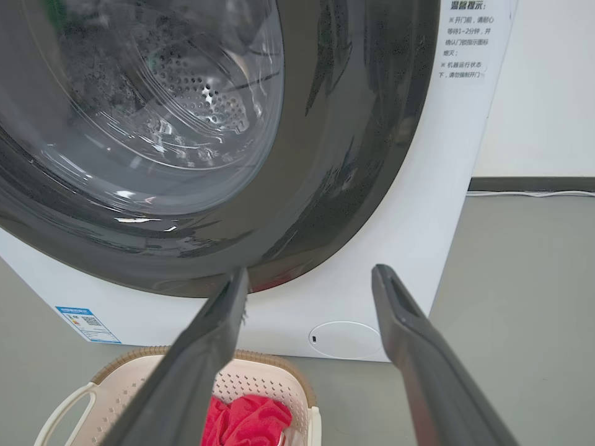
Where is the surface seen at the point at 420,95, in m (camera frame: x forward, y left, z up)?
(0.205, -0.081, 0.084)

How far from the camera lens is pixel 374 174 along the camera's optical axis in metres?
0.245

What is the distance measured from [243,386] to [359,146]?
0.361 m

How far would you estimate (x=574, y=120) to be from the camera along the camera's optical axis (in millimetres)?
740

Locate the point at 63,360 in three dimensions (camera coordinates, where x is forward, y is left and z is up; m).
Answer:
(0.588, 0.471, -0.276)

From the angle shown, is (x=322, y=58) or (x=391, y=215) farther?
(x=391, y=215)

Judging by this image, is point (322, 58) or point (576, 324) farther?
point (576, 324)

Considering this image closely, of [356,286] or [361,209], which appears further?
[356,286]

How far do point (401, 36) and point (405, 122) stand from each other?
5.2 cm

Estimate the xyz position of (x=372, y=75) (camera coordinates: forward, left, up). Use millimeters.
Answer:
(204, -49, 95)

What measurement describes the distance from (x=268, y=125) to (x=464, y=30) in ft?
0.517

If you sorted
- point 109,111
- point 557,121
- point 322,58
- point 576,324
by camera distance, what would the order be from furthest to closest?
point 557,121 > point 576,324 > point 109,111 > point 322,58

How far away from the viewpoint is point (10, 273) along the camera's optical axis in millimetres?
836

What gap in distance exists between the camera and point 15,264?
0.455 metres

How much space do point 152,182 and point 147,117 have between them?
0.064m

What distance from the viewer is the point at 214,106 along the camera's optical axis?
291mm

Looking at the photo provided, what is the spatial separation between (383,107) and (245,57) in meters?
0.123

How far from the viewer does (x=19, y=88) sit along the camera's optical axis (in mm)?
300

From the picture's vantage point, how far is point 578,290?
562 millimetres

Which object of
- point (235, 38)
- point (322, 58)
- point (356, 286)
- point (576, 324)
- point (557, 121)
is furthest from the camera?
point (557, 121)

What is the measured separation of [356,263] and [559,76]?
29.09 inches

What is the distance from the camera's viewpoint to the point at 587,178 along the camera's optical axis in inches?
31.96

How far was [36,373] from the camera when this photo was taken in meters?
0.571
